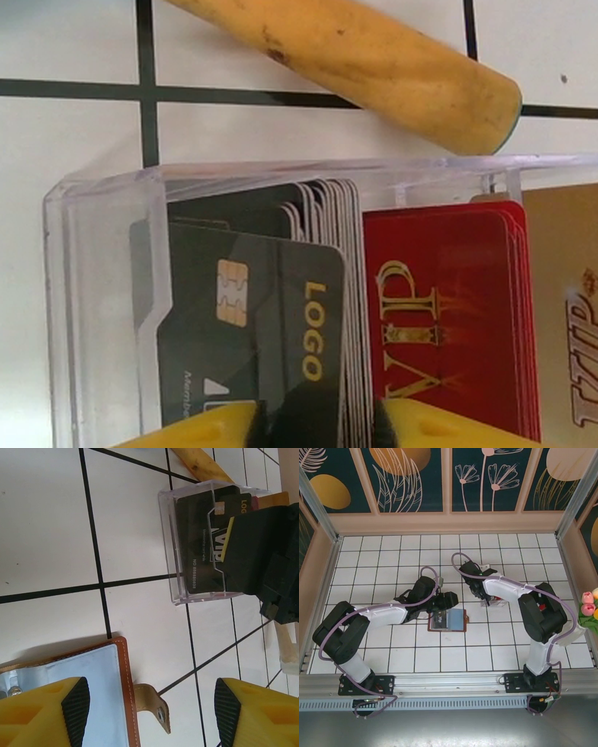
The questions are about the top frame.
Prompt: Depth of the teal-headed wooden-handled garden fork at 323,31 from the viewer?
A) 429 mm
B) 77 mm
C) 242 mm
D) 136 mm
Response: D

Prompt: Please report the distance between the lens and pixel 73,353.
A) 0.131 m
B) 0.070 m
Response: A

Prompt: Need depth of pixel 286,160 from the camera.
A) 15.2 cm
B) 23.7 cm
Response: A

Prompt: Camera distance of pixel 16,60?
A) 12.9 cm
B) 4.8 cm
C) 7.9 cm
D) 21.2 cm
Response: A

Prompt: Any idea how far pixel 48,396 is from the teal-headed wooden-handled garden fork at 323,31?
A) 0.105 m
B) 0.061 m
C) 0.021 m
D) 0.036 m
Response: A

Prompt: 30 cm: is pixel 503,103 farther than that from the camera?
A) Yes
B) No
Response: B

